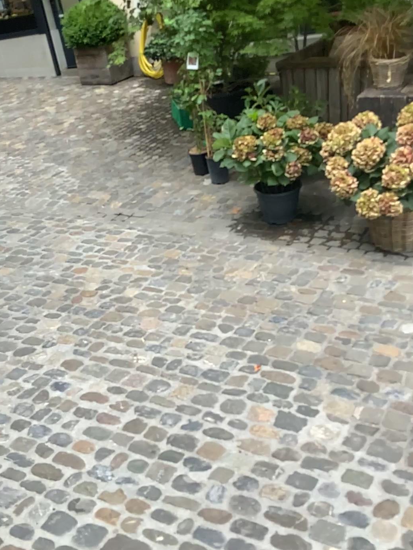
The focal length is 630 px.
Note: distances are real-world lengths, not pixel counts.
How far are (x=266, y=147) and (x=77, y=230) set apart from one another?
1459mm

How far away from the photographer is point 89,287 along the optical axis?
3578mm

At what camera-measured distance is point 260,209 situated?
4122 mm

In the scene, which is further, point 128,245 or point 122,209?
point 122,209

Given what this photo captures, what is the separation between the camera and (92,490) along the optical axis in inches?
84.1

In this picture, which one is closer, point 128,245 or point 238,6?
point 128,245

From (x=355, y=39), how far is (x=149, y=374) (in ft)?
7.95

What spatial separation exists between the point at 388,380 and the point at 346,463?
1.67ft

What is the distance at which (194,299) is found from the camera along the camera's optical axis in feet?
10.8

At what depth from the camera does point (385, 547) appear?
1.81 meters

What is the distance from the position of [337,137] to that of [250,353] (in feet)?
4.44

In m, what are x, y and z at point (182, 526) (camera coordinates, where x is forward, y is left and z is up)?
(1.96, 0.07, -0.78)

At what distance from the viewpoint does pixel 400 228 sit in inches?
134

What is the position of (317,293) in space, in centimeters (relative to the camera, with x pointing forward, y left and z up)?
(321, -56, -9)

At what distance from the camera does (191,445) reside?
2289mm

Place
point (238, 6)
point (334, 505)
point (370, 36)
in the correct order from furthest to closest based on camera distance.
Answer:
1. point (238, 6)
2. point (370, 36)
3. point (334, 505)

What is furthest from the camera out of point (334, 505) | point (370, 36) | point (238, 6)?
point (238, 6)

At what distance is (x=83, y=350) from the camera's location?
2.98m

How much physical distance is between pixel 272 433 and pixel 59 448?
0.79 m

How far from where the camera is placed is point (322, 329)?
114 inches

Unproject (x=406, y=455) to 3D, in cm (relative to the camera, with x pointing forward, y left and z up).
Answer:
(213, -67, -60)

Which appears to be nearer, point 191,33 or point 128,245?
point 128,245

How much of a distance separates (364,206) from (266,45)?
1.97m
